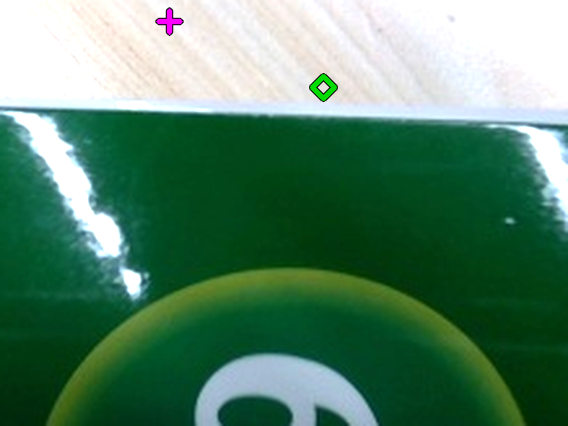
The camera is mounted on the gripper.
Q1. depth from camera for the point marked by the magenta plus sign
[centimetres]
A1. around 12.8 centimetres

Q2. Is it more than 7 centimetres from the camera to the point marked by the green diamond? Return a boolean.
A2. true

